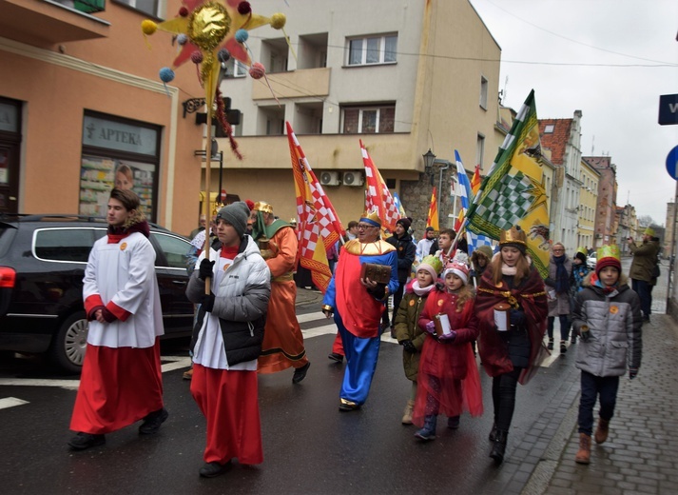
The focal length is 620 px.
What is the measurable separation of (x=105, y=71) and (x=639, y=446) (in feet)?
36.2

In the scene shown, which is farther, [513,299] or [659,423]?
[659,423]

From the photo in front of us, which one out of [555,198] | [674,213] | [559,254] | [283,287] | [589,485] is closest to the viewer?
[589,485]

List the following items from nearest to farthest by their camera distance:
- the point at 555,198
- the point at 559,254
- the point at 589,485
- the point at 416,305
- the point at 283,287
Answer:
1. the point at 589,485
2. the point at 416,305
3. the point at 283,287
4. the point at 559,254
5. the point at 555,198

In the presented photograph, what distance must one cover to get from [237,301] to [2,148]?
833 centimetres

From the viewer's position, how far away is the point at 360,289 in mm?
6211

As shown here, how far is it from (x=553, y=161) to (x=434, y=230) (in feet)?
147

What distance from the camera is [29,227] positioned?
655 centimetres

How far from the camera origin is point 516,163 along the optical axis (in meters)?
6.04

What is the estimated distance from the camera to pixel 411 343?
5746 millimetres

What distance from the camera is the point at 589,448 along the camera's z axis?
4.98 m

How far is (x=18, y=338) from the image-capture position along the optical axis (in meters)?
6.23

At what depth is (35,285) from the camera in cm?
631

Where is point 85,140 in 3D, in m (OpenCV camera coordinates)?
(-4.90, -2.06, 11.90)

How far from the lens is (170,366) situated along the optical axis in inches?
294

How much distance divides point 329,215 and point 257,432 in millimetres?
3905

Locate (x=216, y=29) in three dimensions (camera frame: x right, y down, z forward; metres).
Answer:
(-0.90, -1.59, 4.50)

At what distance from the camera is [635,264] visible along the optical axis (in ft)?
45.7

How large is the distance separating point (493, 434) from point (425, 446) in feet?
1.91

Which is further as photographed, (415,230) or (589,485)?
(415,230)

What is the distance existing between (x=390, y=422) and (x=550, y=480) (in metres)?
1.68

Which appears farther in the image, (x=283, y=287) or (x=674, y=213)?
(x=674, y=213)

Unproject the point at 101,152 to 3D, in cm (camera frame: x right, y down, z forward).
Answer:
(-471, -188, 1223)
